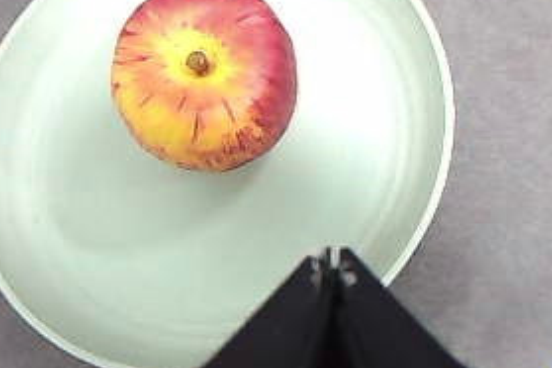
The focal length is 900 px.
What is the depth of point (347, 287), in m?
0.115
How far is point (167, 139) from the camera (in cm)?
33.8
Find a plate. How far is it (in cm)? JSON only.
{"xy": [129, 256], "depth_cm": 36.4}
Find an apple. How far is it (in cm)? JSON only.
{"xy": [204, 86], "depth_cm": 33.2}
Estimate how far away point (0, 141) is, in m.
0.374
